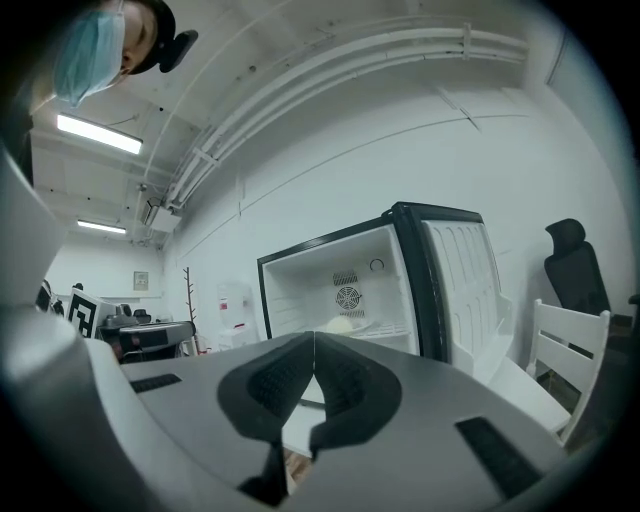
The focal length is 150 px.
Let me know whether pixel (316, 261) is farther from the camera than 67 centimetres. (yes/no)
no
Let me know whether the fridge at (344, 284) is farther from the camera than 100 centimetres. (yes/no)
no
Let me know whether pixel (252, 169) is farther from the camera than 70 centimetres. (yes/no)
yes
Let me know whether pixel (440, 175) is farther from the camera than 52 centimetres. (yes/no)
yes
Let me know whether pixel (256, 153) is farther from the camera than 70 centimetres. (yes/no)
yes
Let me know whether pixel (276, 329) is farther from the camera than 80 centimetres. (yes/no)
no
